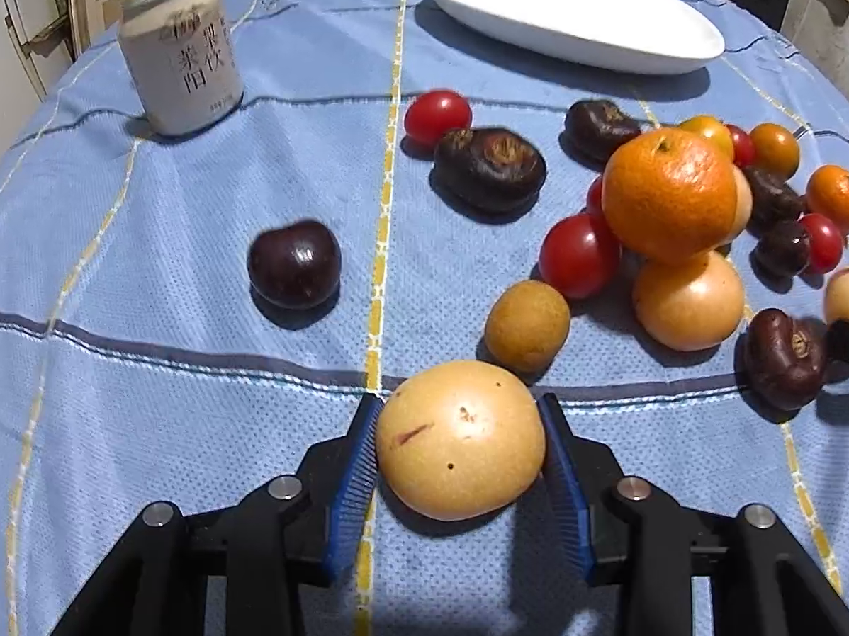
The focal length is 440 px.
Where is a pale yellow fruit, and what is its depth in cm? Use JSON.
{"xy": [458, 428], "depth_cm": 9.4}
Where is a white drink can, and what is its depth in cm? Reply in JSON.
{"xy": [174, 35], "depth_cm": 15.6}
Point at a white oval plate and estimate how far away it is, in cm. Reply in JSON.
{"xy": [553, 6], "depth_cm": 33.1}
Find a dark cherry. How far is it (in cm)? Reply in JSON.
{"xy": [293, 262], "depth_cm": 13.3}
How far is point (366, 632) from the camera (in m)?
0.094
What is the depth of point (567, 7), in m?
0.335
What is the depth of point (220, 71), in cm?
19.5
